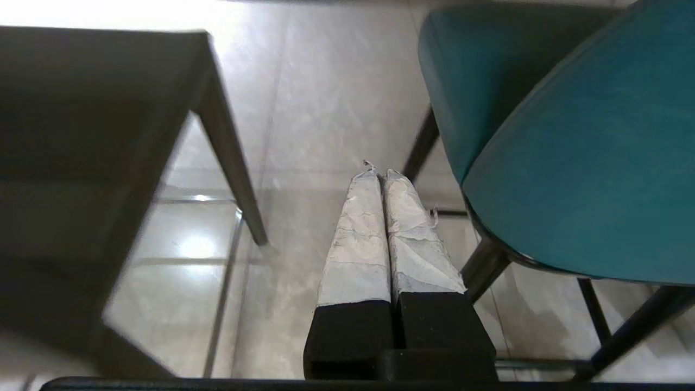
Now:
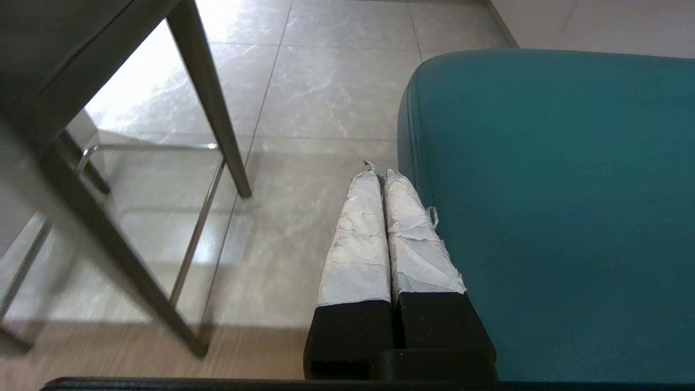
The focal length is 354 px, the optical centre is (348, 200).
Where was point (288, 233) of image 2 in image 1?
[309, 285]
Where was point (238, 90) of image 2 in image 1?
[241, 115]
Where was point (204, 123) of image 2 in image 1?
[209, 156]
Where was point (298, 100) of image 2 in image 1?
[305, 126]
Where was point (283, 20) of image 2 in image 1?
[281, 30]
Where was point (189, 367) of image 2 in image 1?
out of view
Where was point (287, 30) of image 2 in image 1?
[286, 41]
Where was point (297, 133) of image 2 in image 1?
[309, 166]
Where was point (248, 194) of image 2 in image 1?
[264, 240]
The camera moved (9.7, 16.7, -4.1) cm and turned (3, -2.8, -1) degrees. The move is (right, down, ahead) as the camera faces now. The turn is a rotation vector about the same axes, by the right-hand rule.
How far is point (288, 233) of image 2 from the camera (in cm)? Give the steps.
Match in image 1: (309, 285)
Lens distortion: small
With the camera's turn undone = (309, 285) rotated by (-3, 2.8, 1) degrees = (324, 304)
Parallax in y = 304 - 233 = 71 px
Pixels from centre = 304 - 200 = 104 px
Depth = (focal length * move down - pixels from centre * move ahead) / parallax = (354 * 16.7 - 104 * (-4.1)) / 71 = (5911.8 - (-426.4)) / 71 = 6338.2 / 71 = 89.3 cm
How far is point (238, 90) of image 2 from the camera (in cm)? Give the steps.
Match in image 1: (241, 115)
Lens distortion: small
With the camera's turn undone = (241, 115) rotated by (-3, 2.8, 1) degrees = (262, 134)
Parallax in y = 134 - 90 = 44 px
Pixels from centre = 134 - 200 = -66 px
Depth = (focal length * move down - pixels from centre * move ahead) / parallax = (354 * 16.7 - (-66) * (-4.1)) / 44 = (5911.8 - 270.6) / 44 = 5641.2 / 44 = 128.2 cm
